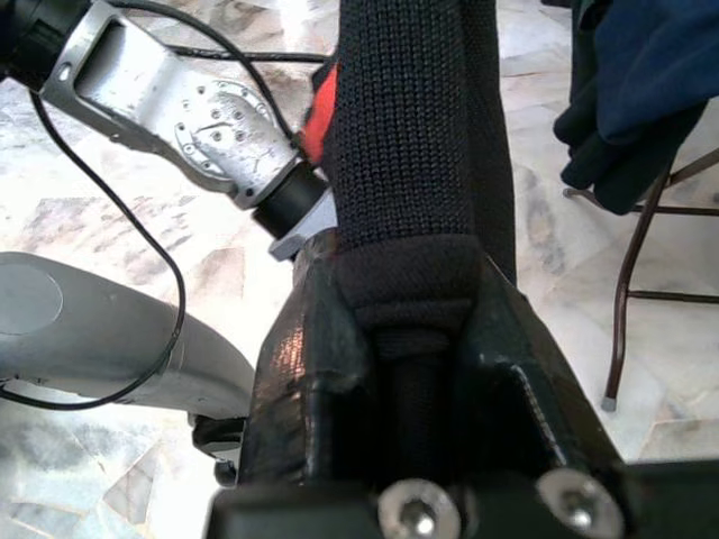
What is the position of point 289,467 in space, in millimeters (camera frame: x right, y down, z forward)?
(-10, 30, 66)

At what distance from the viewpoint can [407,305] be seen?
6.2 centimetres

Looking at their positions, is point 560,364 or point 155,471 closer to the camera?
point 560,364

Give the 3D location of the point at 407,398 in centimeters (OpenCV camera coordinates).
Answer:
(0.7, 1.9, 6.3)

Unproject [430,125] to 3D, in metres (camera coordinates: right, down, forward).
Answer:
(0.010, -0.020, 0.067)

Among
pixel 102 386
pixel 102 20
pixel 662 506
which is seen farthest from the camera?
pixel 102 386

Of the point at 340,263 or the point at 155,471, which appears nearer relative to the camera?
the point at 340,263

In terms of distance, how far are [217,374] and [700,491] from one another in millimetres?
405

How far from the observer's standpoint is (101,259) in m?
1.035

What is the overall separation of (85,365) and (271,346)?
299 millimetres

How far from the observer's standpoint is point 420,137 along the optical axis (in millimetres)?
66

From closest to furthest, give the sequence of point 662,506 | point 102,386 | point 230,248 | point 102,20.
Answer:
point 662,506 → point 102,20 → point 102,386 → point 230,248

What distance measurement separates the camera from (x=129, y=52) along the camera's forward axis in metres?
0.237

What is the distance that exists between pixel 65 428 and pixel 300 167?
92.1cm

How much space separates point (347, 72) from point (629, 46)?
44.9cm

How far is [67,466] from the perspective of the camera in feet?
2.805

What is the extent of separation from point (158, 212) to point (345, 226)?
1163mm

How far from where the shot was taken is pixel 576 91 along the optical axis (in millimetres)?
551

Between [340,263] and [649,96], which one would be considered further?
[649,96]

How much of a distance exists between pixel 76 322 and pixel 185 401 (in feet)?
0.473

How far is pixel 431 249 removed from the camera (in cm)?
6.2

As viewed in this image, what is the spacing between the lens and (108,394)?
33.4 cm

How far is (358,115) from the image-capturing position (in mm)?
67
